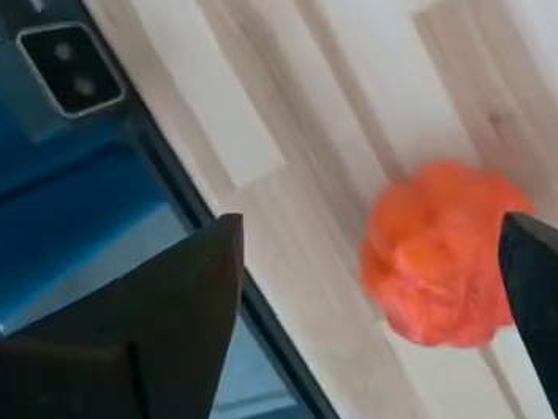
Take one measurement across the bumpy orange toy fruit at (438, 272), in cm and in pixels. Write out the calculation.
Actual span ≈ 7.7 cm
Endpoints: (424, 344), (460, 163)
Span in the image = √((460 - 424)² + (344 - 163)²) = 185 px
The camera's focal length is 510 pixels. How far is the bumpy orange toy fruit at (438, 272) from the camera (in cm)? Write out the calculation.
Depth = focal length × actual span / span in the image = 510 × 7.7 / 185 = 21.2 cm
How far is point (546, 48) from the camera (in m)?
0.22
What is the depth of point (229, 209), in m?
0.28
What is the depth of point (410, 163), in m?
0.25
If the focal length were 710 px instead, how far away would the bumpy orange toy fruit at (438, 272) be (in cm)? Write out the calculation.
Depth = focal length × actual span / span in the image = 710 × 7.7 / 185 = 29.6 cm
